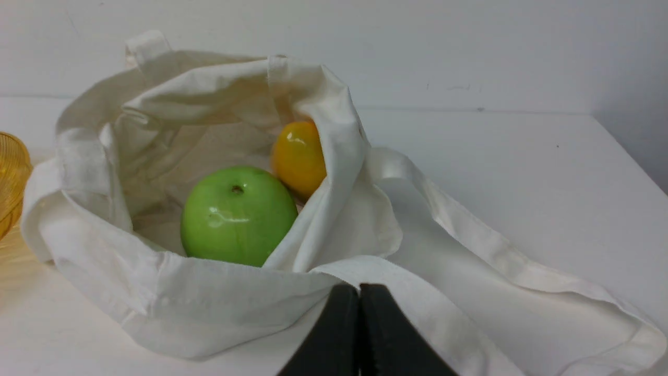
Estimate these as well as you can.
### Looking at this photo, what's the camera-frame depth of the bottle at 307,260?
I can't spot any bottle.

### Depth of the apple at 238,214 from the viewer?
29.5cm.

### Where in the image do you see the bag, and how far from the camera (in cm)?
209,297, 25.9cm

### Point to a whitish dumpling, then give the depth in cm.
I can't answer that: there isn't a whitish dumpling in the photo.

